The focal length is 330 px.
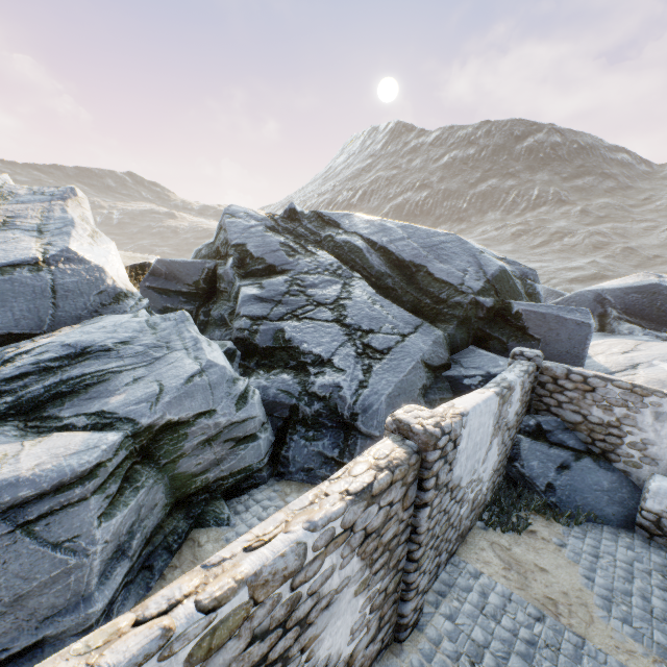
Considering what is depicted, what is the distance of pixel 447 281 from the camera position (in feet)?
37.5

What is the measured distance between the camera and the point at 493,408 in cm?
629

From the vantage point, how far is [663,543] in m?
6.86

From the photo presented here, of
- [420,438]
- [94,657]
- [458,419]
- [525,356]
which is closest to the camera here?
[94,657]

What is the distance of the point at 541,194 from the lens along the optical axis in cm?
6731

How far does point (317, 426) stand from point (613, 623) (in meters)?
6.01

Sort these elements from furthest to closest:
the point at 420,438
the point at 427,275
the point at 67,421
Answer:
1. the point at 427,275
2. the point at 67,421
3. the point at 420,438

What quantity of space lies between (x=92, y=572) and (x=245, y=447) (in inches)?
122

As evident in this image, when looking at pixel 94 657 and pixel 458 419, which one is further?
pixel 458 419

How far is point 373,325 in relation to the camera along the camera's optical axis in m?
9.45

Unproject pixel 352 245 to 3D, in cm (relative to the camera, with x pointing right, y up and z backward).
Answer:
(74, 338, -1280)

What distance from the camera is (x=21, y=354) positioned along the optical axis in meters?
6.77

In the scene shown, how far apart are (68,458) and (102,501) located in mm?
752

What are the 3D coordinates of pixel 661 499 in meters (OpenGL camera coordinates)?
(6.70, -3.40, -6.82)

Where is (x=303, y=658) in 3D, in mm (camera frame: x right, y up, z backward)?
(-272, -2972, -3053)

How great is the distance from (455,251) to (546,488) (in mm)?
8588

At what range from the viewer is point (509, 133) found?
3147 inches

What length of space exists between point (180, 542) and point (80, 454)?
2633 mm

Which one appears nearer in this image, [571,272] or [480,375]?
[480,375]

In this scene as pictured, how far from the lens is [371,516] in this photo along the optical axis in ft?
11.3

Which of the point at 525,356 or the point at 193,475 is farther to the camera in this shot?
the point at 525,356

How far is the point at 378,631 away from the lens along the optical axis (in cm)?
426

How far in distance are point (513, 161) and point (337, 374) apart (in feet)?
292
